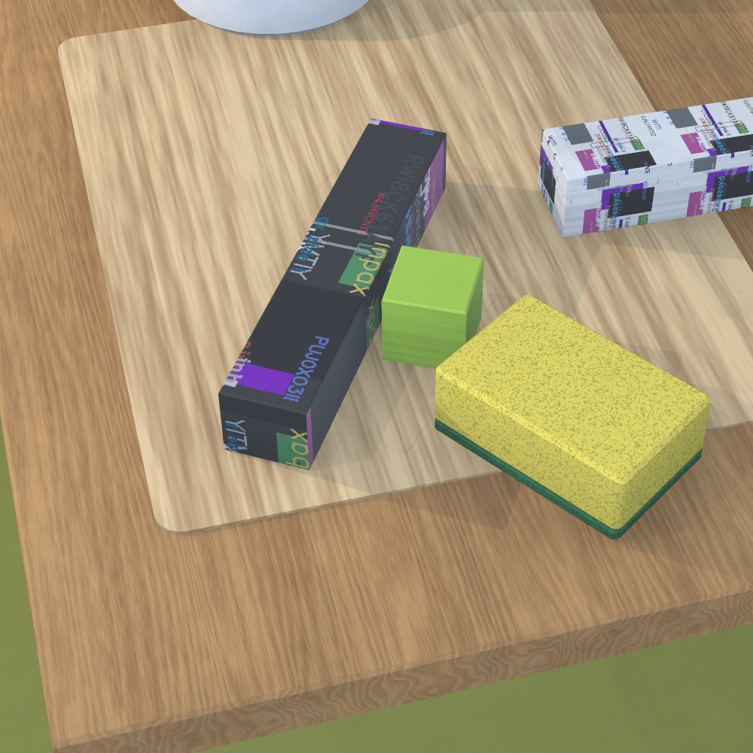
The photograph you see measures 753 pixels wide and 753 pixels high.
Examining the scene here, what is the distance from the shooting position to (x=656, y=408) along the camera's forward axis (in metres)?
0.742

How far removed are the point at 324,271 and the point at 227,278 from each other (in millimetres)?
73

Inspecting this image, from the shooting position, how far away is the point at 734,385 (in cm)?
80.6

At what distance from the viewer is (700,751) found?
147.3 centimetres

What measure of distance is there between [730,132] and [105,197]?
0.323m

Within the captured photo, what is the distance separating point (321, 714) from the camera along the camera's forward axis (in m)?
0.707

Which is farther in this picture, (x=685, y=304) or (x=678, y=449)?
(x=685, y=304)

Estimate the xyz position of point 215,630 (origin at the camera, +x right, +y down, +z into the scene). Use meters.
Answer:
(-0.066, 0.104, 0.712)

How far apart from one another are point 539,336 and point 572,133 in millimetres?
152

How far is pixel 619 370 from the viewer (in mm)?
758

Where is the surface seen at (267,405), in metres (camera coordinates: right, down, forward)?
(-0.047, 0.013, 0.749)

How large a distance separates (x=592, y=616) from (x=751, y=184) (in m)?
0.279

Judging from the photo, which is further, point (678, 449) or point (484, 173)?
point (484, 173)

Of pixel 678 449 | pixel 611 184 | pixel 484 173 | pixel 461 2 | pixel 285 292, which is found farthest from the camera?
pixel 461 2

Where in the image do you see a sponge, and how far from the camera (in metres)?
(571,415), 0.740 metres

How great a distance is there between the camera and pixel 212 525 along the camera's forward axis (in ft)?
2.459

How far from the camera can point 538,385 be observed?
0.753m

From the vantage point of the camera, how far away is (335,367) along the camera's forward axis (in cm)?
77.4
